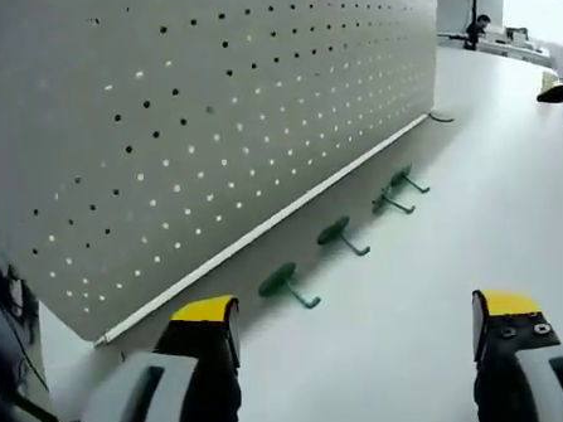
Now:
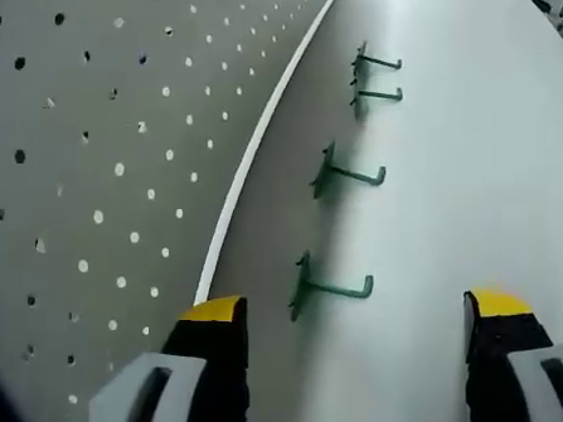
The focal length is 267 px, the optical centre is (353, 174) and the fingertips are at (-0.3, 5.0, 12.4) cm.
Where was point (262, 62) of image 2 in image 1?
[322, 159]
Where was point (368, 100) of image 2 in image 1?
[388, 205]
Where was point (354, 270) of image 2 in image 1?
[314, 291]
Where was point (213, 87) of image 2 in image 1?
[276, 161]
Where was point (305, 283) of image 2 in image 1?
[283, 280]
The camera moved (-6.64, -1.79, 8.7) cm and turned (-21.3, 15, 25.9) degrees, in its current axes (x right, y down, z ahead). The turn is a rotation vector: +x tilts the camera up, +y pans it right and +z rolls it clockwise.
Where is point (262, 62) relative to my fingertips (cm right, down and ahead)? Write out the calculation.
Same point in image 1: (322, 159)
Lens distortion: too large to triangulate
Estimated depth ≈ 21.4 cm
Right of the camera ≈ -8.1 cm
Down from the camera ≈ -10.0 cm
Offset = (right, down, depth) - fingertips = (-8.1, -10.0, 21.4) - (-0.3, 5.0, 12.4) = (-7.8, -15.0, 9.0) cm
Between the fingers? no
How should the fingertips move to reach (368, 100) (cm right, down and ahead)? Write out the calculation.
Same point in image 1: (388, 205)
Lens distortion: small
With the camera's turn undone = (388, 205) rotated by (21.3, -15, -25.9) degrees = (307, 104)
Parallax in x = 307 - 368 = -61 px
Pixels from centre = 307 - 353 = -46 px
Depth = (focal length · move right - pixels from centre · move ahead) / parallax = (267 · (-6.64) - (-46) · 8.7) / (-61) = (-1772.88 - (-400.2)) / (-61) = -1372.68 / (-61) = 22.5 cm
Right of the camera ≈ 1.3 cm
Down from the camera ≈ -6.4 cm
Offset = (right, down, depth) - fingertips = (1.3, -6.4, 22.5) - (-0.3, 5.0, 12.4) = (1.6, -11.4, 10.1) cm
Between the fingers? no
